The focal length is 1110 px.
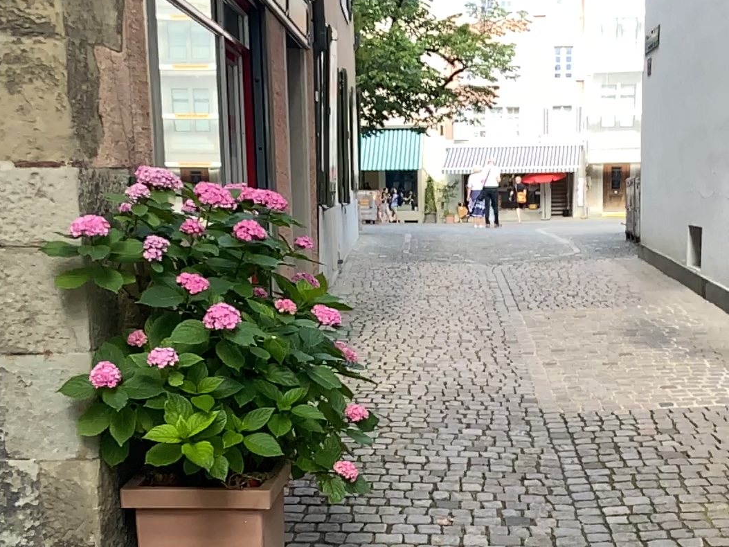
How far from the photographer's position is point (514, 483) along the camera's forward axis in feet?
14.9

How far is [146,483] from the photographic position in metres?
3.45

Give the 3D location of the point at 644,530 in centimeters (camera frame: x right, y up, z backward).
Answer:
(102, -94, -394)

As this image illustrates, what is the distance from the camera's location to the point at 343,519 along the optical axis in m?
4.08

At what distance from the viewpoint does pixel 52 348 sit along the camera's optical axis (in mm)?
3159

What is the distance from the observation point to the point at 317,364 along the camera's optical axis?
3.39 metres

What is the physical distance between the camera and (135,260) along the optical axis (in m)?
3.18

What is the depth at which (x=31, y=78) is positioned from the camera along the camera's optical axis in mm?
3092

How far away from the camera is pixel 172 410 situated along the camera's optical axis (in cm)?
308

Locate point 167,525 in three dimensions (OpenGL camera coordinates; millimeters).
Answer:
(-610, -777, -3413)

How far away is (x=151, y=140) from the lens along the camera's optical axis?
386cm

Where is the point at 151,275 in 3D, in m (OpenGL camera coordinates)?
(-0.61, -0.01, -3.22)
